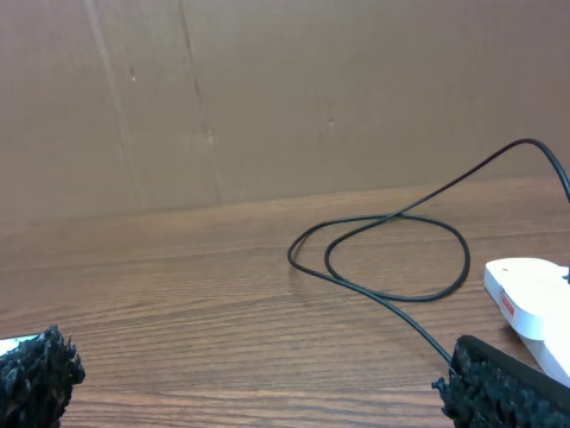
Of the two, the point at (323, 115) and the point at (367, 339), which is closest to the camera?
the point at (367, 339)
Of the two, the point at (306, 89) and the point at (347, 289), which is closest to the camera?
the point at (347, 289)
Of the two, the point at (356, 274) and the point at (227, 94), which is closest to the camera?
the point at (356, 274)
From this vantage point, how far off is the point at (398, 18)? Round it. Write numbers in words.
fifty-two centimetres
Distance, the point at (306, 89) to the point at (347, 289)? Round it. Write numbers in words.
thirty-one centimetres
